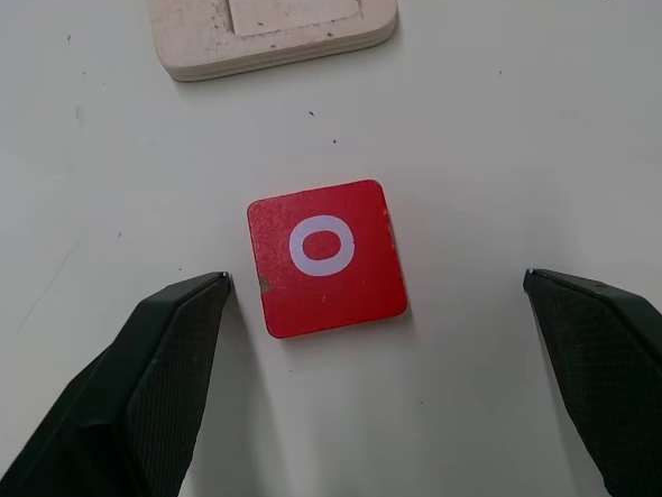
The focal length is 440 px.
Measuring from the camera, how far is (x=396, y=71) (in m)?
0.12

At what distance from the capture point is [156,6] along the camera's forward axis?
0.12 m

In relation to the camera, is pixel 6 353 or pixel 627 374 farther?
pixel 6 353

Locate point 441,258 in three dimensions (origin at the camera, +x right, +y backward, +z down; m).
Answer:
(0.028, -0.110, 0.003)

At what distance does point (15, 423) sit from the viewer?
0.354ft

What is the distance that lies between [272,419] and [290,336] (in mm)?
22

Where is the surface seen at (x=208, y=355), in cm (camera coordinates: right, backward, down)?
(-2.4, -8.5, 2.1)

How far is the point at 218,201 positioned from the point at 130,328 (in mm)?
50

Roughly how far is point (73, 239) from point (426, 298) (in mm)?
92

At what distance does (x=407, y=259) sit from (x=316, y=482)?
0.186 ft

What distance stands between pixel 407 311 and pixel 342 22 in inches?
3.03

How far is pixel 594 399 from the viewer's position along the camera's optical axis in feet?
0.25

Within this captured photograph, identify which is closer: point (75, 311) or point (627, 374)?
point (627, 374)

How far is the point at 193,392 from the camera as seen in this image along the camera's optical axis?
79mm

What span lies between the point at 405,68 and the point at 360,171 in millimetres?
32

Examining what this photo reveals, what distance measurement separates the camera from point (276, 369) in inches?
4.13

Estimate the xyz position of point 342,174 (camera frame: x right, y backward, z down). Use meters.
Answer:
(0.003, -0.114, -0.019)

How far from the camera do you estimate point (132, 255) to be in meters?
0.11

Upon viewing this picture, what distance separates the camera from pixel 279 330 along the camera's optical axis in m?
0.10

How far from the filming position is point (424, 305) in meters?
0.11
